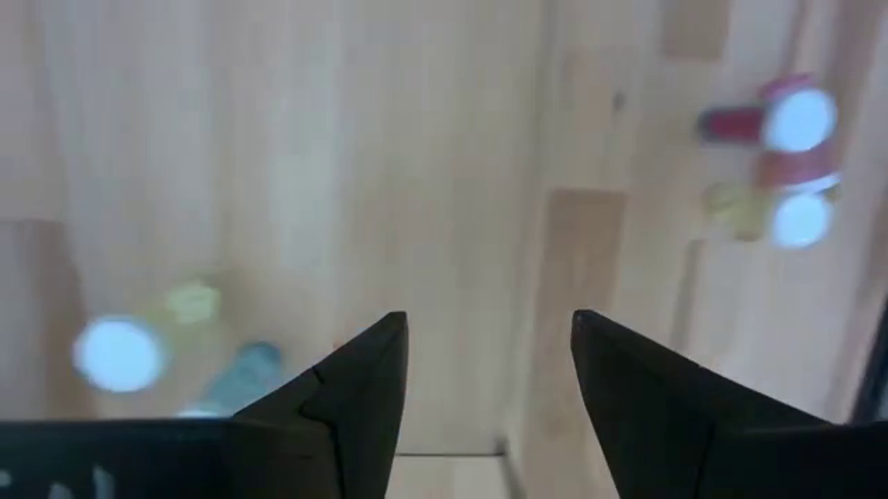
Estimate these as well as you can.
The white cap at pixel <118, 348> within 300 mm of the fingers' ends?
yep
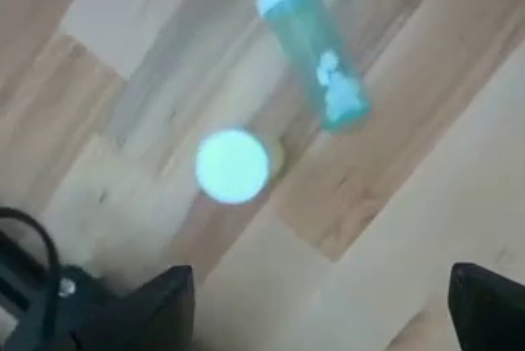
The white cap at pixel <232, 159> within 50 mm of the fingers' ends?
nope
